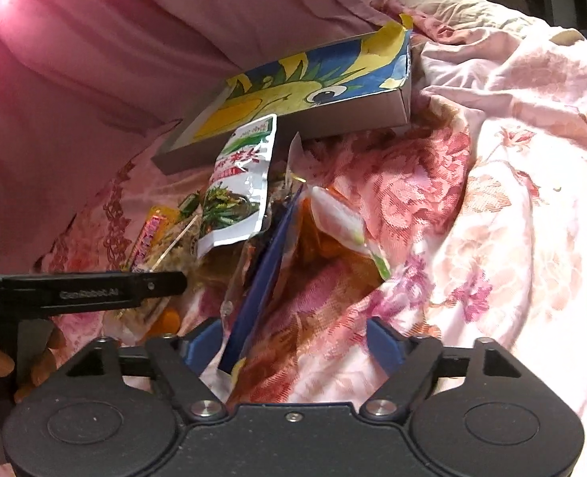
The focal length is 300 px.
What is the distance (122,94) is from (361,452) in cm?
70.0

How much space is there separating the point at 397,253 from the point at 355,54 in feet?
1.209

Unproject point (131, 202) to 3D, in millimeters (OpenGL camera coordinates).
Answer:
(-236, 54, -387)

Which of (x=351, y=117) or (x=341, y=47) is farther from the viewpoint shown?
(x=341, y=47)

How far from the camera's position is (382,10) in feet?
1.472

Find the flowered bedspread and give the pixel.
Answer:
(510, 215)

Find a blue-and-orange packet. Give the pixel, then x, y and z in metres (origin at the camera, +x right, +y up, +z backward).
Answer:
(262, 281), at (-0.019, -0.026, -0.180)

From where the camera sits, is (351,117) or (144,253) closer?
(351,117)

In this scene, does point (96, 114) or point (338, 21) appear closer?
point (338, 21)

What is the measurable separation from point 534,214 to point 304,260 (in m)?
0.176

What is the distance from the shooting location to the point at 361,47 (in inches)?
15.51

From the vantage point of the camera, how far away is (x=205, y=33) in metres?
0.515

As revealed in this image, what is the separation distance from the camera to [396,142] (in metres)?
0.270

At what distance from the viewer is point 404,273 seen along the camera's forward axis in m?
0.177

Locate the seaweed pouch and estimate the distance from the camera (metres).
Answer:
(239,191), 0.219 metres

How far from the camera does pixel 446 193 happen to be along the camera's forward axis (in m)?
0.207

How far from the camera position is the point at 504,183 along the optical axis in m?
0.179

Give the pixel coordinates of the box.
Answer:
(291, 131)

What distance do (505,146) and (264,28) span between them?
58.5 centimetres

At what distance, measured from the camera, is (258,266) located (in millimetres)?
186

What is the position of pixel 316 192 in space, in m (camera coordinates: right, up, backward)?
(0.013, 0.027, -0.175)
